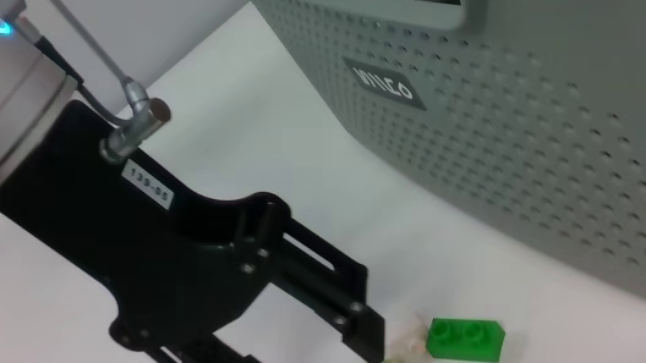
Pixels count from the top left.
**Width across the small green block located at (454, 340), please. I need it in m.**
0.017 metres

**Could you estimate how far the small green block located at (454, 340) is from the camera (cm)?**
33.2 centimetres

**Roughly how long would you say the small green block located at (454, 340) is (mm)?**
32 millimetres

